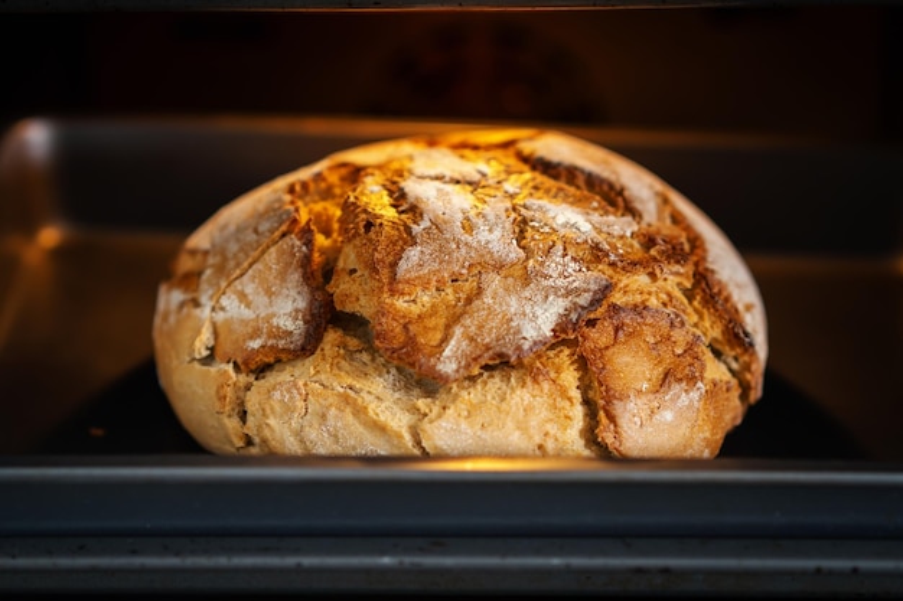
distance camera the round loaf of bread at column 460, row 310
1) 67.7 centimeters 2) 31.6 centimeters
1
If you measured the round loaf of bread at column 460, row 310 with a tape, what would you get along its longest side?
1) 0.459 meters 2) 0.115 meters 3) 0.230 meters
3
